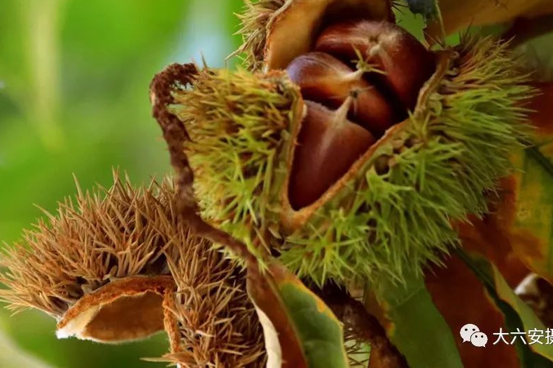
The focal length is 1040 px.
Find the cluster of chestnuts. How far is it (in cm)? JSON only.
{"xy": [352, 97], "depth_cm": 22.6}
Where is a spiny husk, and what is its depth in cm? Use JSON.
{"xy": [379, 183], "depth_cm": 22.1}
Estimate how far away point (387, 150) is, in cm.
22.3
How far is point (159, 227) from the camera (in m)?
0.248
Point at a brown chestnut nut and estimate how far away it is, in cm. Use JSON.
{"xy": [383, 54], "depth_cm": 23.0}
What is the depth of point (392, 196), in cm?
22.4
